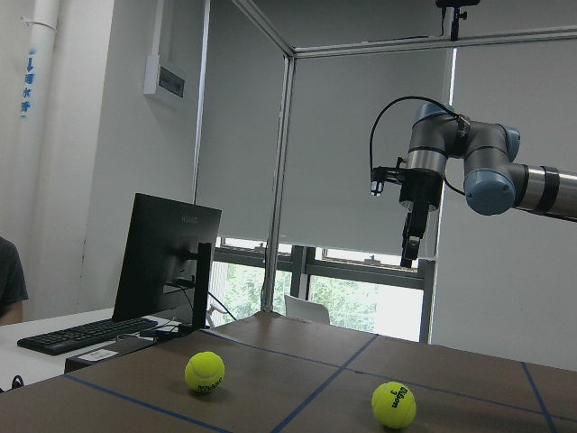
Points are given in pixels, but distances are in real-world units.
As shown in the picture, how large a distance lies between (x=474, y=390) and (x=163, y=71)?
249.7cm

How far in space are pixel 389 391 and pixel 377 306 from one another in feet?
7.137

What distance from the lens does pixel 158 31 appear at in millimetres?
2611

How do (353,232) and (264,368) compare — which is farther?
(353,232)

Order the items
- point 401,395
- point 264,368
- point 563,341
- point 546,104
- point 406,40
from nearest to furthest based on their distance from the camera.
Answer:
point 401,395 < point 264,368 < point 406,40 < point 563,341 < point 546,104

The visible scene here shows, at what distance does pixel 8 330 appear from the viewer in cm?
127.2

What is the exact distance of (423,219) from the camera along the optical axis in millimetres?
723

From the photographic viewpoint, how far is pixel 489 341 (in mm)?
2189

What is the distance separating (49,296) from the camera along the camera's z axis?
229.3 centimetres

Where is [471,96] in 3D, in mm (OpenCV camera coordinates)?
(1033, -691, 2368)

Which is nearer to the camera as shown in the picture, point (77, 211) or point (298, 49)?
point (298, 49)

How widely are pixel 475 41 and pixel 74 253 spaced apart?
2116 millimetres

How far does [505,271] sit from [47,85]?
2.703m

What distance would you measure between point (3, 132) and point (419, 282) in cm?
259.3

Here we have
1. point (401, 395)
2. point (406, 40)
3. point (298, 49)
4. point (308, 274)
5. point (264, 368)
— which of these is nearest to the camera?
point (401, 395)

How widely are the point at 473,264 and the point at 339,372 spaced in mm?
1633

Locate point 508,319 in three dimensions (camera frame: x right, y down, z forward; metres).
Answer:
(1.138, 0.527, 2.168)

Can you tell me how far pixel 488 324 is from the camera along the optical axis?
2.202 metres

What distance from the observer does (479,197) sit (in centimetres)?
69.0

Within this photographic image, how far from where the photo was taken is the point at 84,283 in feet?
7.385

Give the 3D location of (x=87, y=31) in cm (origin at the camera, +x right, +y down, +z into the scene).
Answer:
(-112.5, -104.8, 233.7)

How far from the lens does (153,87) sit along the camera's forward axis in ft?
8.464

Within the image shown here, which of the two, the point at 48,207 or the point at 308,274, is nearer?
the point at 48,207
